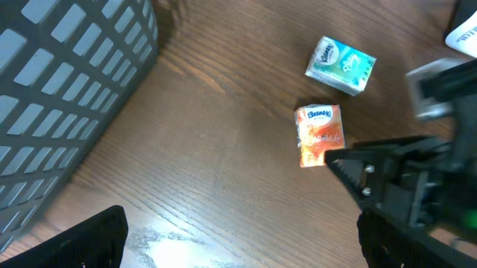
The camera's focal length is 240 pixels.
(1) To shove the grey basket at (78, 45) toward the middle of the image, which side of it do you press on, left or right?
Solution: left
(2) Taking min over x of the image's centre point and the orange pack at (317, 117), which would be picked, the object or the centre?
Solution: the centre
